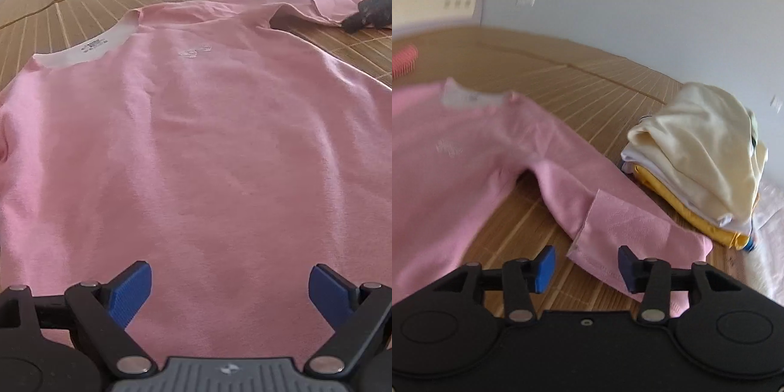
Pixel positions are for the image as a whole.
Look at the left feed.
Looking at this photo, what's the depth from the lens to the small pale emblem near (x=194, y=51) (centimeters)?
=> 32.2
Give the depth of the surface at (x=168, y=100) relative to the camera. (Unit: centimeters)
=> 27.5
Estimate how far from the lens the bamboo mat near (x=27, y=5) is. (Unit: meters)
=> 0.738
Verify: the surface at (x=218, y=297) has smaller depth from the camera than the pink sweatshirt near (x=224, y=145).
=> yes
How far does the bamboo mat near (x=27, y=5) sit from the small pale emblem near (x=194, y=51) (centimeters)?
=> 76.1
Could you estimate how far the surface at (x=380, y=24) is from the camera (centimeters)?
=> 24.8
